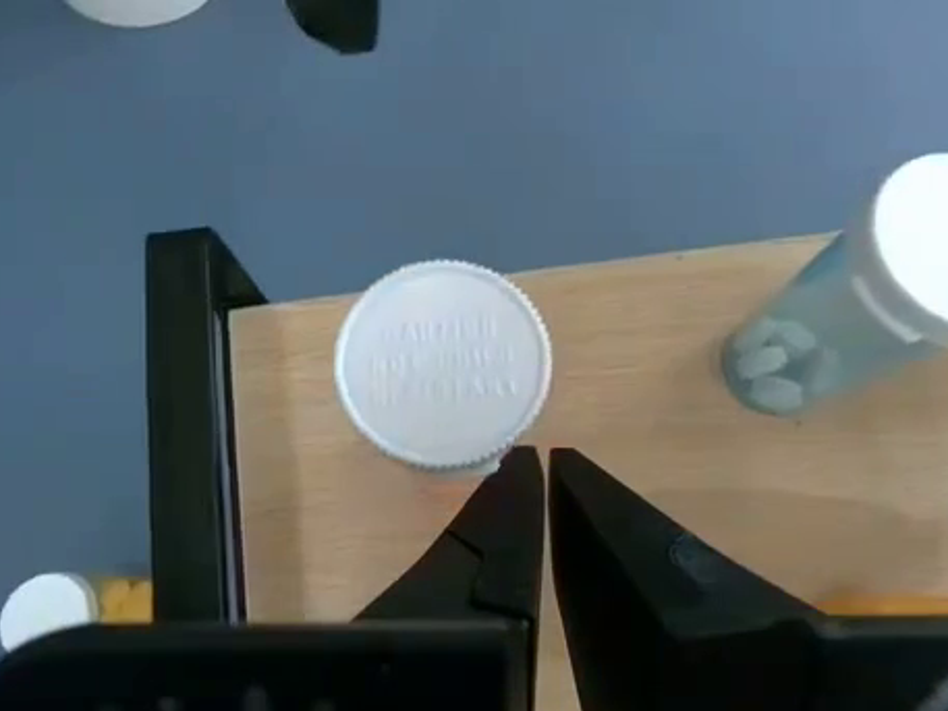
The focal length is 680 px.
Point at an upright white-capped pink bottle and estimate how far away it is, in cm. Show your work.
Pixel: (447, 363)
Edge pixels: (361, 295), (524, 430)
Apparent size = sqrt((524 - 361)^2 + (430 - 295)^2) = 212 px
Real size ≈ 2.7 cm
Distance from the camera = focal length * real size / apparent size = 680 * 2.7 / 212 = 8.7 cm
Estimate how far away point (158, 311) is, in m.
0.116
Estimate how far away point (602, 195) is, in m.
0.325
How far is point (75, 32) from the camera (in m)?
0.336
